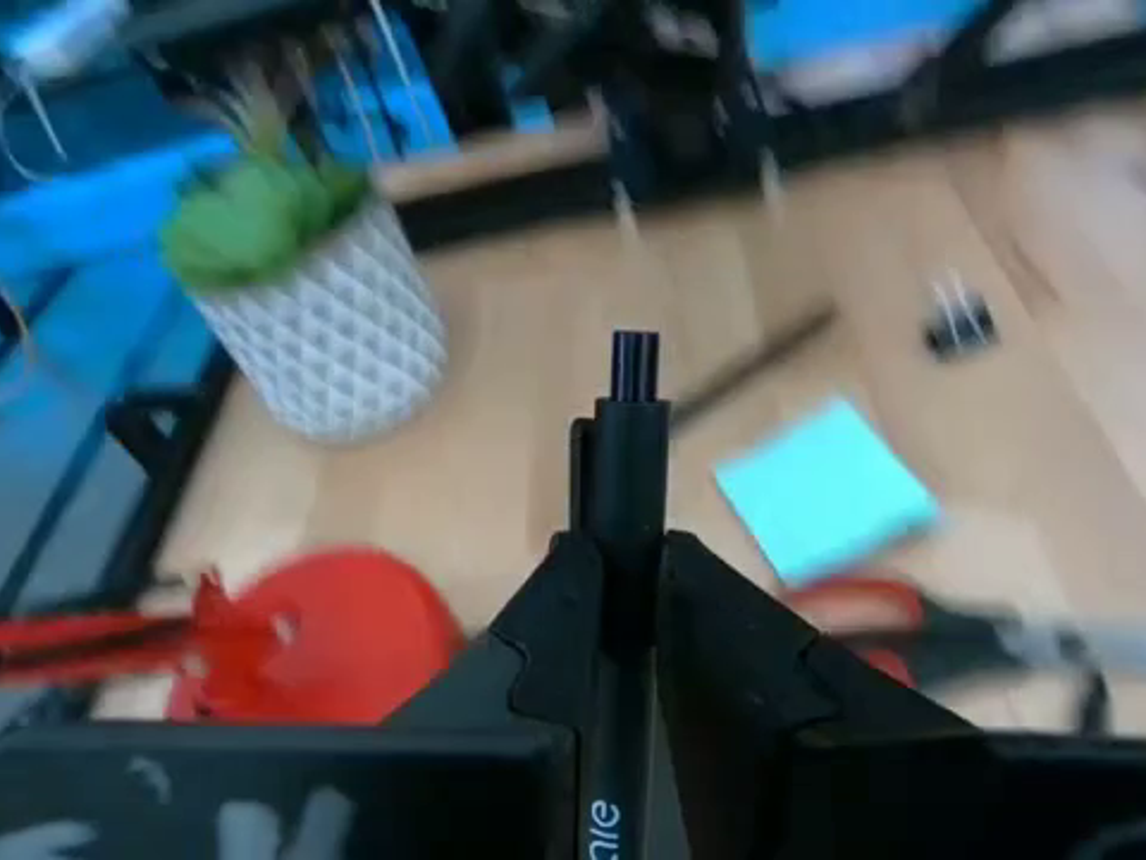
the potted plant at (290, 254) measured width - 12.5 cm.
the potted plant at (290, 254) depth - 41.8 cm.
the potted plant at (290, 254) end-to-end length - 18.0 cm.
